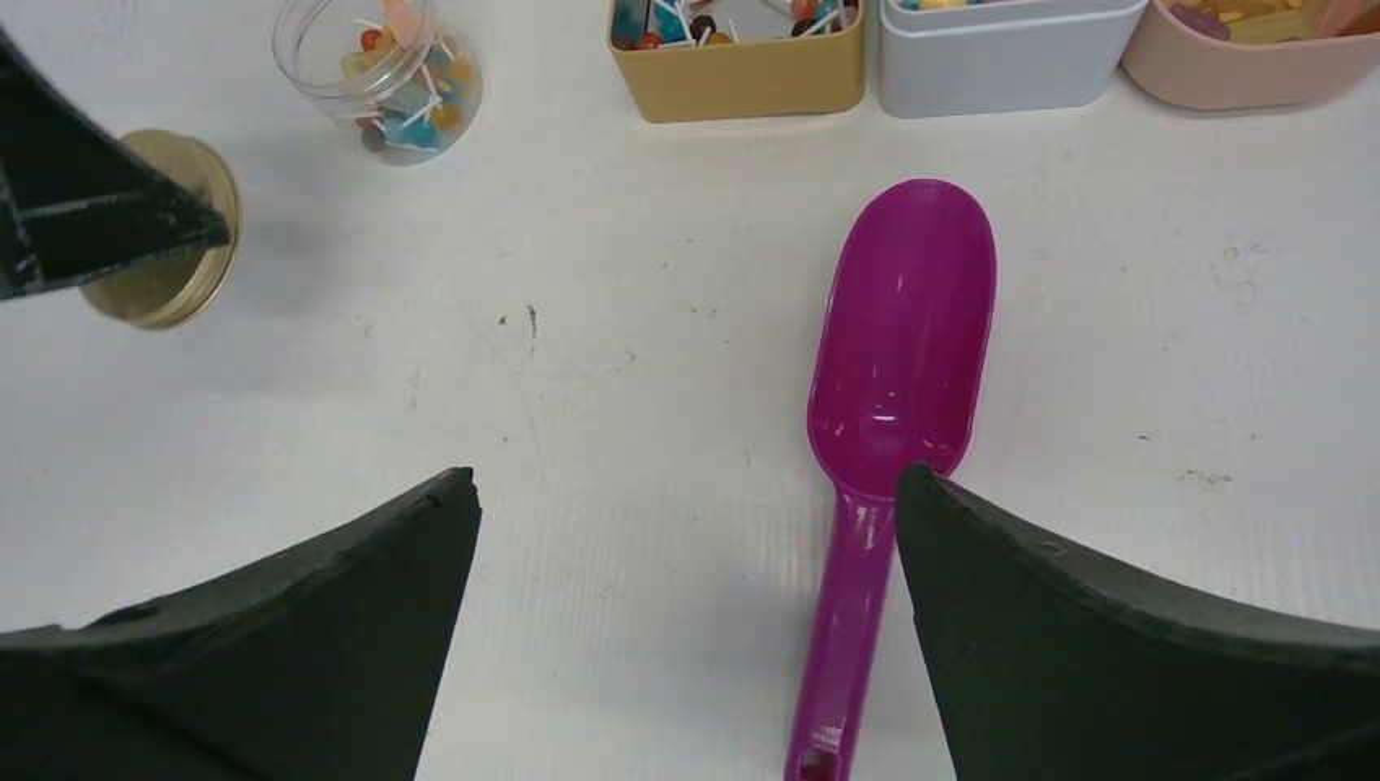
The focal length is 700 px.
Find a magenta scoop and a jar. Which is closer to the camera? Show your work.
Magenta scoop: at (907, 321), depth ≈ 26.4 cm
Jar: at (376, 61), depth ≈ 35.0 cm
Compare the depths: 26.4 < 35.0
Answer: magenta scoop
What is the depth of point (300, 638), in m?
0.08
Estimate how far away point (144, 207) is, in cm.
24.6
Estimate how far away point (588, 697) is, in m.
0.29
